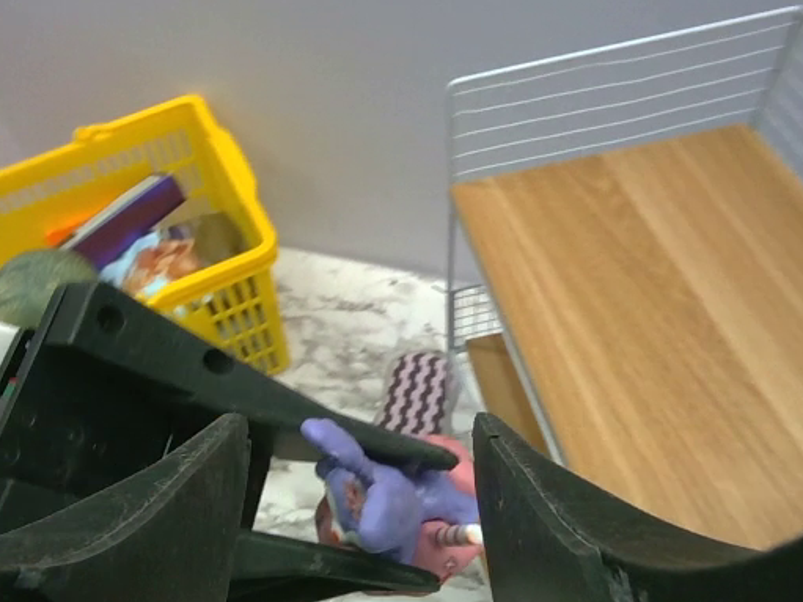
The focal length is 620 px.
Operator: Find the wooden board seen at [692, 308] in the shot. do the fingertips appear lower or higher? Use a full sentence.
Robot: In the shot, the fingertips appear lower than the wooden board seen at [692, 308].
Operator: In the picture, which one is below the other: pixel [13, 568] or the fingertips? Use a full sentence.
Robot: In the picture, pixel [13, 568] is below the fingertips.
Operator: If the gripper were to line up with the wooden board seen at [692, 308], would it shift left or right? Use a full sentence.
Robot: With respect to the fingers, the wooden board seen at [692, 308] is located on the right.
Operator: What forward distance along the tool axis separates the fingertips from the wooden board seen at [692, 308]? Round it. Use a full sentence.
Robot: The remaining forward travel before the fingers are even with the wooden board seen at [692, 308] is 5 in.
